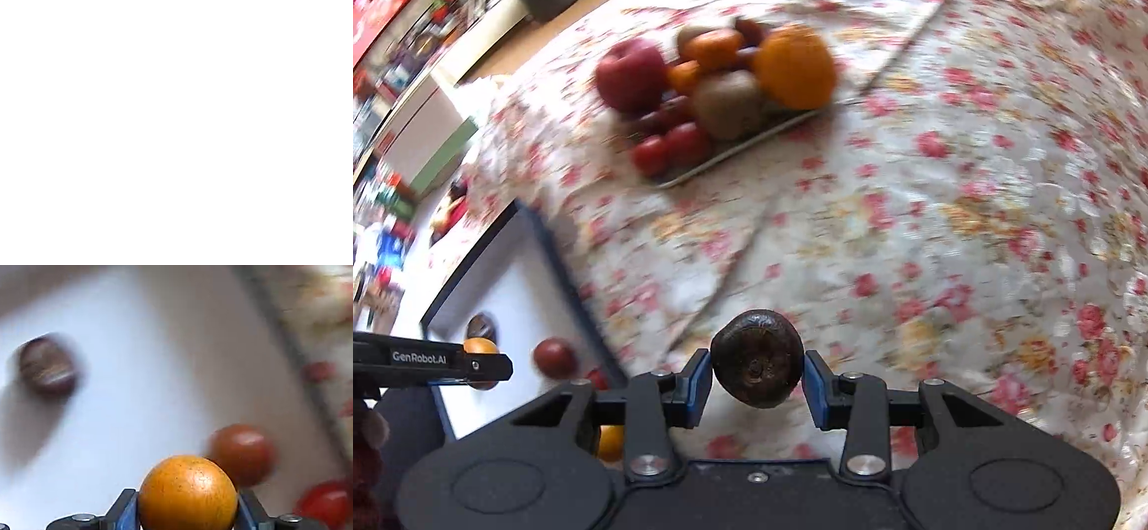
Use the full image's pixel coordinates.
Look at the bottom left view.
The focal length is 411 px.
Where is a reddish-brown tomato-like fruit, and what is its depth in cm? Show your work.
Pixel: (241, 454)
Opposite edges: (220, 429), (266, 477)
Apparent span = sqrt((266 - 220)^2 + (477 - 429)^2) = 66 px
Actual span ≈ 3.7 cm
Distance from the camera = focal length * actual span / apparent span = 411 * 3.7 / 66 = 23.0 cm
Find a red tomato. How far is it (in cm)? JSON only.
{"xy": [327, 505], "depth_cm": 21.5}
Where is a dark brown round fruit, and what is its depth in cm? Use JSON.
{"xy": [48, 373], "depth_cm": 20.9}
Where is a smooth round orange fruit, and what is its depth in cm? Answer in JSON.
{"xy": [188, 512], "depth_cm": 12.7}
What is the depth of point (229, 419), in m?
0.240
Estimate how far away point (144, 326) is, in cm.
24.4
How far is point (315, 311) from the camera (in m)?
0.228
